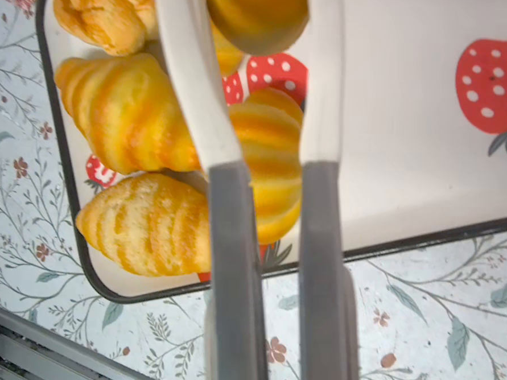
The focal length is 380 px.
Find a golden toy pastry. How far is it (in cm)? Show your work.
Position in the image: (144, 220)
Opposite edges: (140, 175), (145, 275)
Apparent span = sqrt((145 - 140)**2 + (275 - 175)**2) = 100 px
Actual span ~ 6.4 cm
Distance = focal length * actual span / apparent span = 380 * 6.4 / 100 = 24.3 cm
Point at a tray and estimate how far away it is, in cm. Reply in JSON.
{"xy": [456, 165], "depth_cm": 22.4}
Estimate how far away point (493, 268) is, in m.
0.223
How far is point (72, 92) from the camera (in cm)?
27.2
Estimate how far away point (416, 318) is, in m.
0.239
